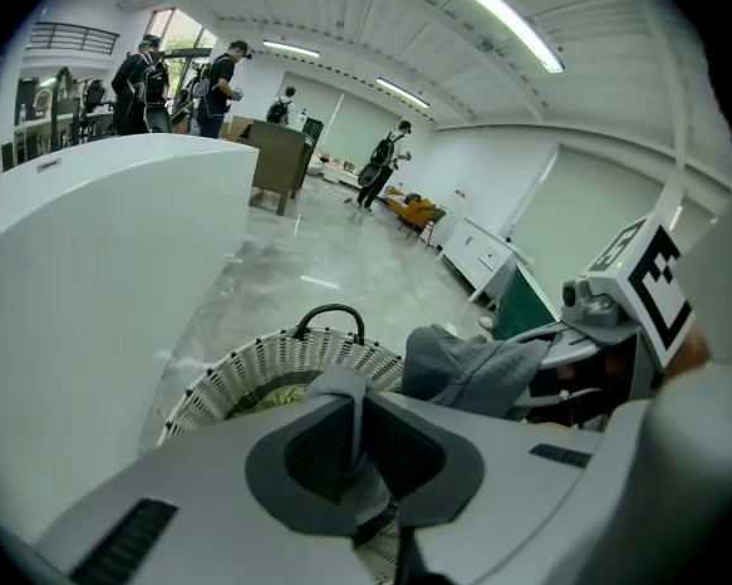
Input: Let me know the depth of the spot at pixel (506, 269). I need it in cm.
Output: Around 189 centimetres.
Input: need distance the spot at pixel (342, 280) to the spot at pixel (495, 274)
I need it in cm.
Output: Around 174 centimetres.
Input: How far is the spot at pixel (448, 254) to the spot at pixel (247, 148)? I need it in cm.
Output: Around 260 centimetres.
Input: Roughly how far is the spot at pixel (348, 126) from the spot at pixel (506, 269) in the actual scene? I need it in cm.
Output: Around 499 centimetres.
